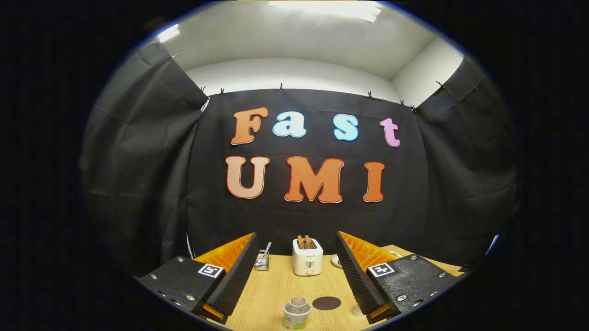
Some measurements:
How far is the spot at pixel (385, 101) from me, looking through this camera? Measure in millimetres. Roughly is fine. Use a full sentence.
Looking through the camera, the spot at pixel (385, 101) is about 1081 millimeters away.

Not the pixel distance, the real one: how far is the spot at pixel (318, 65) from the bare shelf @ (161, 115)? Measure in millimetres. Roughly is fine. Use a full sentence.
I can't tell, because I don't see any bare shelf.

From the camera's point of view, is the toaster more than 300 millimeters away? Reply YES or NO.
YES

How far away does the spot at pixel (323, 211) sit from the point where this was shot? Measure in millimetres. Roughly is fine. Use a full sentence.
From the lens, the spot at pixel (323, 211) is about 812 millimeters away.

